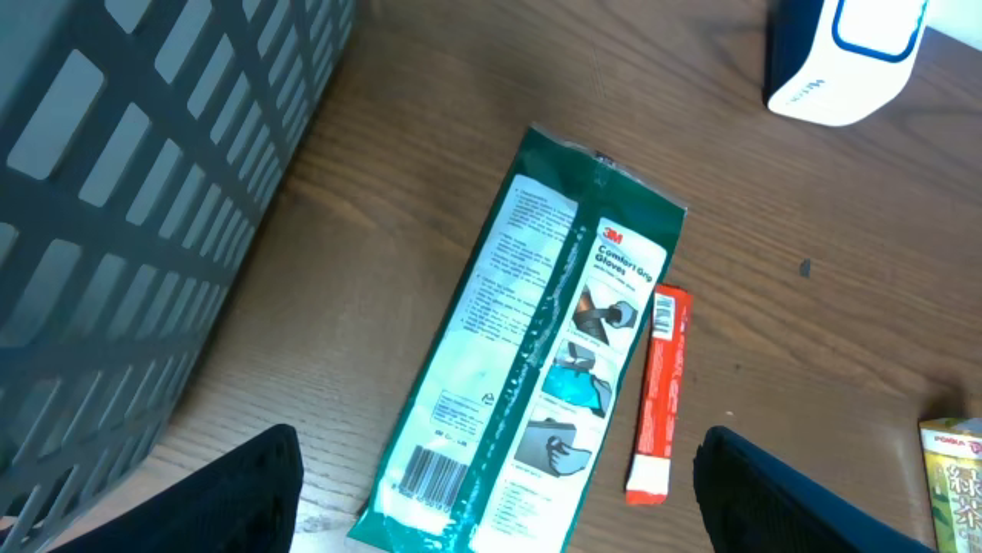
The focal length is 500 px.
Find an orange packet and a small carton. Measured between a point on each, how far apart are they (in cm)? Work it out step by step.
Orange packet: pixel (672, 300), depth ≈ 37.4 cm
Small carton: pixel (949, 435), depth ≈ 38.6 cm
Offset in the image plane ≈ 24.6 cm
Depth offset = 38.6 - 37.4 = 1.2 cm
Distance = sqrt(offset in the image plane^2 + depth offset^2) = sqrt(24.6^2 + 1.2^2) = 24.6 cm
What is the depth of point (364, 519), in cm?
30.5
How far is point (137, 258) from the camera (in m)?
0.149
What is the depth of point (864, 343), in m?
0.411
